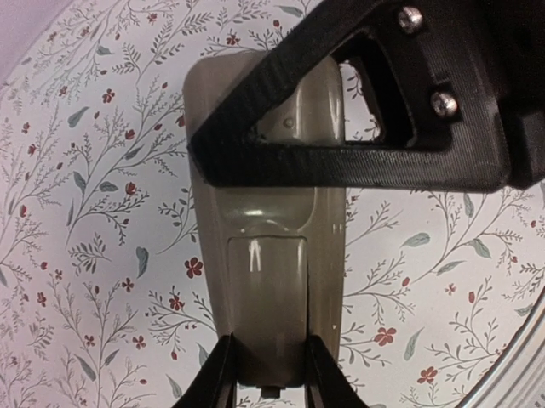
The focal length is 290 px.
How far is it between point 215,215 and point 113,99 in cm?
25.4

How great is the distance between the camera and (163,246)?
235 millimetres

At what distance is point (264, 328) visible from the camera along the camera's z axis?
0.086 m

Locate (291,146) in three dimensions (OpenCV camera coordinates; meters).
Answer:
(0.005, -0.013, 0.071)

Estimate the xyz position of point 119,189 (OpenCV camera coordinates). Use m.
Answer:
(-0.140, -0.009, 0.246)

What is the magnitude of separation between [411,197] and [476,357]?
0.550ft

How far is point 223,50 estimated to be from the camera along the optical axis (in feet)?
0.837

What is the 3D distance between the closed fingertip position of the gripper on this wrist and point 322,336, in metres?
0.019

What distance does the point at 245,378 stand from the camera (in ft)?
0.293

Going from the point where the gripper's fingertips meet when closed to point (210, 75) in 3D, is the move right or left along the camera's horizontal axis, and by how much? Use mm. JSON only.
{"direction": "left", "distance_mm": 17}

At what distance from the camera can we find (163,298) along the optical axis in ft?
0.751

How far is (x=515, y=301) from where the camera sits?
0.647 ft

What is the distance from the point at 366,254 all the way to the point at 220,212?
167 mm

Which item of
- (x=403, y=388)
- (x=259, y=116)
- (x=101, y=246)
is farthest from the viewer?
(x=101, y=246)

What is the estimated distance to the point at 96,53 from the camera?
0.274 meters

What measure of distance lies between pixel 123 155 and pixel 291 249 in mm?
228

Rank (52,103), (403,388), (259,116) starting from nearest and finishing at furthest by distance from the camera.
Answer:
(259,116)
(403,388)
(52,103)

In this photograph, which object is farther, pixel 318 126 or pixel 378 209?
pixel 378 209

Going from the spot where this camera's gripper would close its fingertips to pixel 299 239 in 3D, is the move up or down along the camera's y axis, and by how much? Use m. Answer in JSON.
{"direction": "up", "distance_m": 0.041}

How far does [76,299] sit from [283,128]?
282 millimetres

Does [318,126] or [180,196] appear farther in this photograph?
[180,196]

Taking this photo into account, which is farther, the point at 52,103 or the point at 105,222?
the point at 52,103

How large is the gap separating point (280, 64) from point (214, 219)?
0.157 ft

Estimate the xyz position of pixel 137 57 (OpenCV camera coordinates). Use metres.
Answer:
(-0.143, -0.153, 0.265)

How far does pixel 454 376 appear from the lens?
194 mm

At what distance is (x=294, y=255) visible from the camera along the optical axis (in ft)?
0.278

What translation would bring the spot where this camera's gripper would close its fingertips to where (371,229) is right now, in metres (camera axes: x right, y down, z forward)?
(0.080, -0.029, 0.129)
